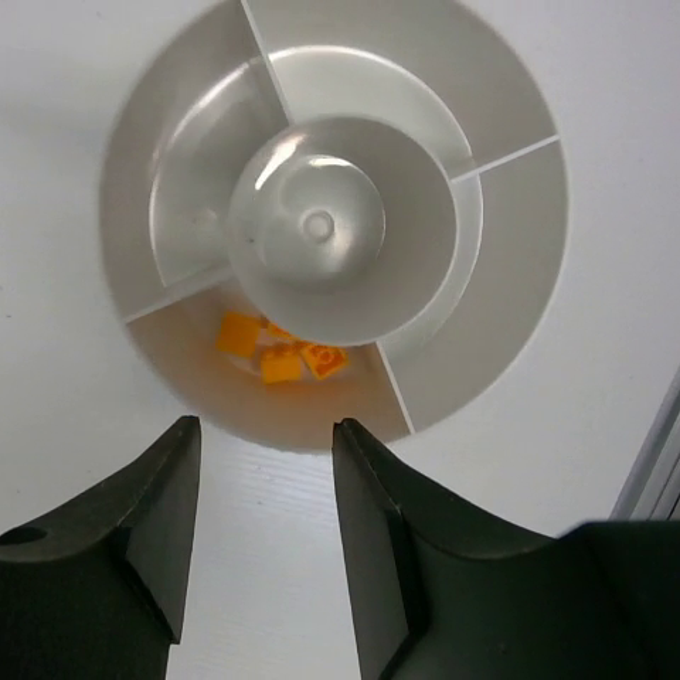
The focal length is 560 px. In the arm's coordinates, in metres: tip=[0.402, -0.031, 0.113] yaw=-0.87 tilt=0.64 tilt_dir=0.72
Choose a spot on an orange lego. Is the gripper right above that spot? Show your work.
Orange lego: at (240, 332)
Where the gripper would land: (270, 351)
Error right in the image ≈ -0.013 m
Error up in the image ≈ 0.008 m
Image right, in the arm's axes = (cos(yaw), sin(yaw)) = (cos(-0.87), sin(-0.87)) = (0.645, -0.764)
Image up, in the arm's axes = (-sin(yaw), cos(yaw)) = (0.764, 0.645)
Move = error right × image right + error up × image up = -0.013 × (0.645, -0.764) + 0.008 × (0.764, 0.645) = (-0.002, 0.015) m
New position = tip + move = (0.402, -0.031) + (-0.002, 0.015) = (0.400, -0.016) m
Length of the move = √((-0.002)² + 0.015²) = 0.015 m
Lined up (within 0.02 m)? 0.015 < 0.02, so yes
